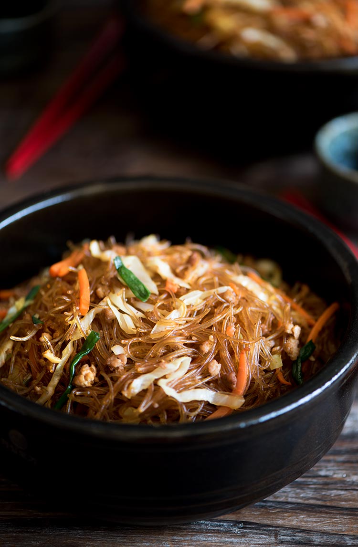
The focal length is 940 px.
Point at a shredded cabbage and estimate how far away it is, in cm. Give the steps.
Pixel: (198, 391)
Edges: (159, 380), (241, 405)
Apparent size = sqrt((241 - 159)**2 + (405 - 380)**2) = 86 px
Actual size ~ 3.7 cm
Distance from the camera = focal length * actual size / apparent size = 940 * 3.7 / 86 = 40.4 cm
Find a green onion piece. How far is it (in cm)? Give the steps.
Pixel: (74, 362)
Edges: (57, 408), (94, 330)
Apparent size = sqrt((94 - 57)**2 + (408 - 330)**2) = 86 px
Actual size ~ 3.9 cm
Distance from the camera = focal length * actual size / apparent size = 940 * 3.9 / 86 = 42.6 cm
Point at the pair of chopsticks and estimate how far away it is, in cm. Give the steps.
Pixel: (71, 98)
Edges: (9, 178), (123, 28)
Apparent size = sqrt((123 - 9)**2 + (178 - 28)**2) = 188 px
Actual size ~ 15.9 cm
Distance from the camera = focal length * actual size / apparent size = 940 * 15.9 / 188 = 79.5 cm
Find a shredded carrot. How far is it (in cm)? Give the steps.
Pixel: (237, 388)
Edges: (220, 417), (247, 349)
Apparent size = sqrt((247 - 220)**2 + (417 - 349)**2) = 73 px
Actual size ~ 3.2 cm
Distance from the camera = focal length * actual size / apparent size = 940 * 3.2 / 73 = 41.2 cm
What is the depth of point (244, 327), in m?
0.436
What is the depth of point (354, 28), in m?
0.720
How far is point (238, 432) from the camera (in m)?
0.367
